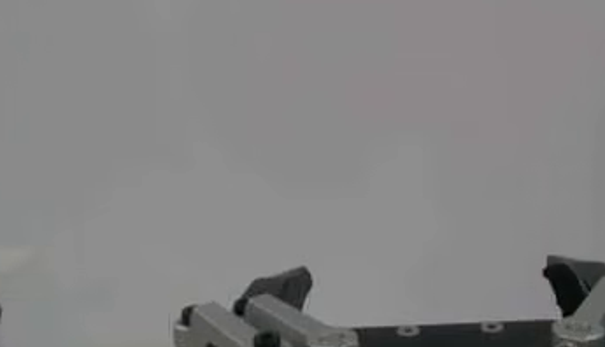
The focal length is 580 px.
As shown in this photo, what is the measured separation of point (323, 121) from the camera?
23.71 inches

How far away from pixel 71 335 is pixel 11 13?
34.8 centimetres

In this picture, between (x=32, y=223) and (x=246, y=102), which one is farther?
(x=32, y=223)

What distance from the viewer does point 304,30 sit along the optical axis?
59.1 cm

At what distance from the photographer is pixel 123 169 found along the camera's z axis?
64.8 centimetres

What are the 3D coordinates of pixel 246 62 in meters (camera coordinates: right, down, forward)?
(-0.055, -0.115, 0.607)

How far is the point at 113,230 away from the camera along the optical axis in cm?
66.0

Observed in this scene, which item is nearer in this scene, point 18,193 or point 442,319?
point 442,319

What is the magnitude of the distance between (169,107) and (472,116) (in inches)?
12.40

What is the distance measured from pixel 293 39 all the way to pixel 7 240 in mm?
376

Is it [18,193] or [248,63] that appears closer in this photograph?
[248,63]

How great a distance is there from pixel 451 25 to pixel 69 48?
396 millimetres

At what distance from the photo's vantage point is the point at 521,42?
0.553 m

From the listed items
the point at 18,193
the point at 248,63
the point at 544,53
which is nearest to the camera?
the point at 544,53

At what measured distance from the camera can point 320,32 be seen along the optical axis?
0.589 m

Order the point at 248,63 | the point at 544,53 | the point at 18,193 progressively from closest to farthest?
the point at 544,53
the point at 248,63
the point at 18,193

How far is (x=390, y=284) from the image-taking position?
0.617 m

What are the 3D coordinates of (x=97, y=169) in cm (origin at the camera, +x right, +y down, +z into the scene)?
(-21.2, -0.6, 65.2)

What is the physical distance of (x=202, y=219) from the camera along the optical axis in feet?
2.105

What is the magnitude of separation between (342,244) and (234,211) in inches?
4.73

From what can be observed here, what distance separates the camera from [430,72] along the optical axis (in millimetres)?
575

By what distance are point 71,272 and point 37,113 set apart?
0.173m

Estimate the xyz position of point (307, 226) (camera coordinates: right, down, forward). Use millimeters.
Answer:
(8, 56, 623)
